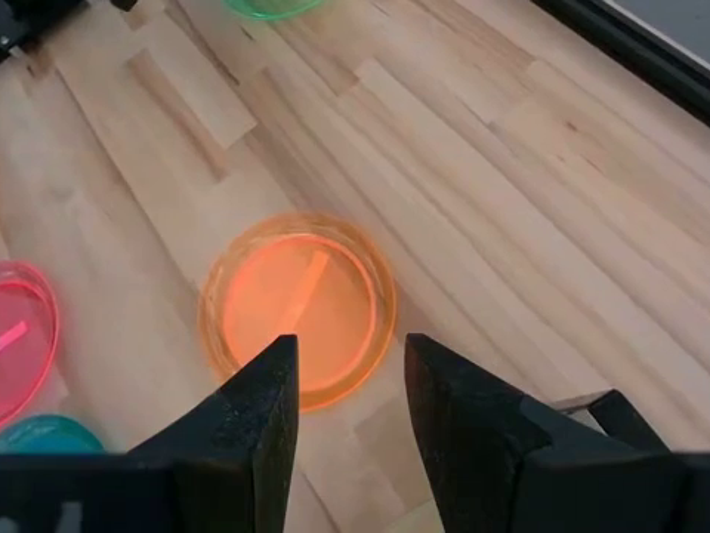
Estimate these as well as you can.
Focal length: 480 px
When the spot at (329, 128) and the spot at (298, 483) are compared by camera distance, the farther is the spot at (329, 128).
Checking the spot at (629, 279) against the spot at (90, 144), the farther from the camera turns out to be the spot at (90, 144).
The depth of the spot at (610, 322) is 34.2 cm.
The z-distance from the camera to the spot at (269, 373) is 8.2 cm.
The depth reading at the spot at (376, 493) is 32.8 cm.
